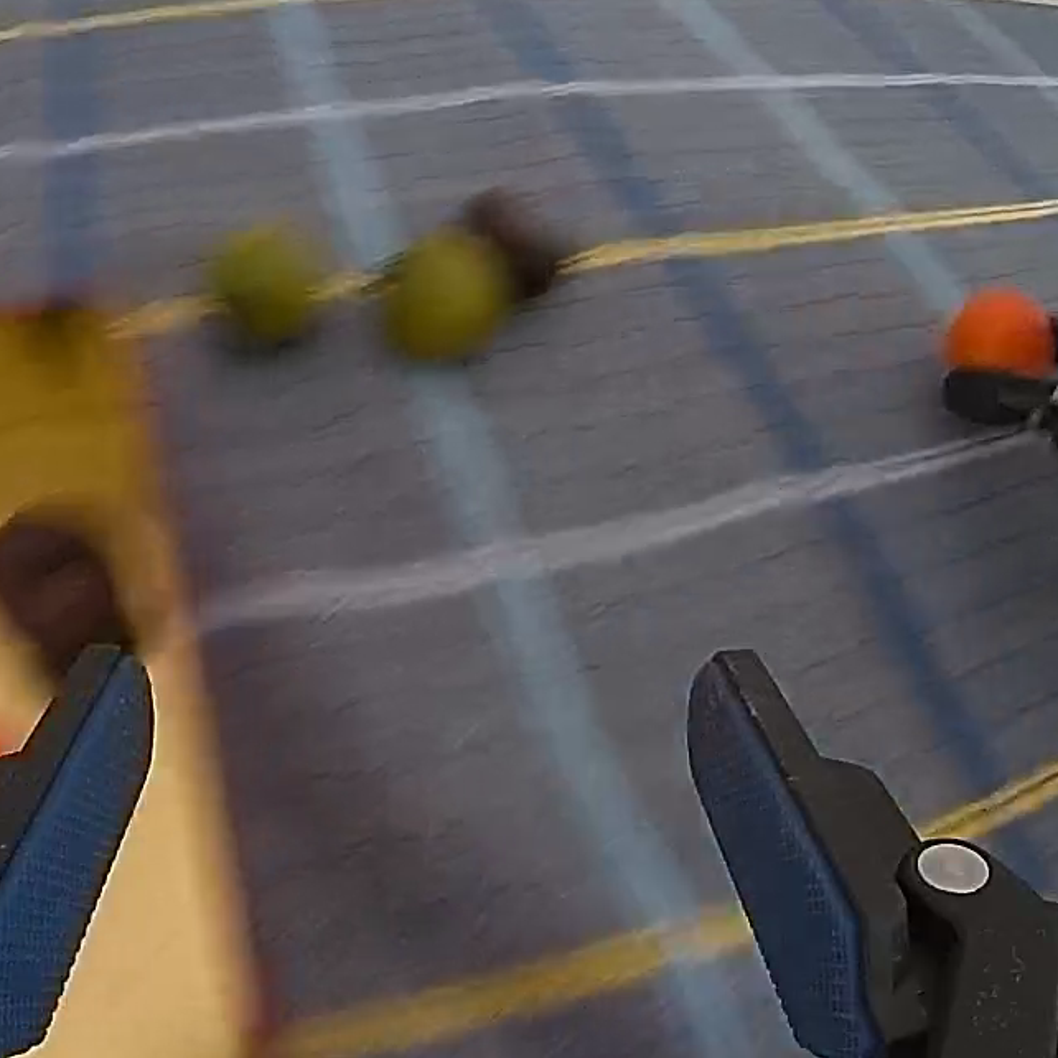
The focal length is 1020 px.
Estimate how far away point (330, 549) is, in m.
0.261
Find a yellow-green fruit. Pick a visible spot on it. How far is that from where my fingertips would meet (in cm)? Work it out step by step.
Where the fingertips would meet: pixel (412, 660), depth ~ 13.1 cm
Yellow-green fruit: pixel (442, 289), depth ~ 28.8 cm
Ahead = object depth - fingertip depth = 28.8 - 13.1 = 15.7 cm
Right of the fingertips ~ 0.8 cm
Down from the fingertips ~ -6.5 cm
Total distance = sqrt(ahead**2 + right**2 + down**2) = sqrt(15.7**2 + 0.8**2 + (-6.5)**2) = 17.0 cm
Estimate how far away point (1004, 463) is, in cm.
29.2
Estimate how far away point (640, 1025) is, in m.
0.180
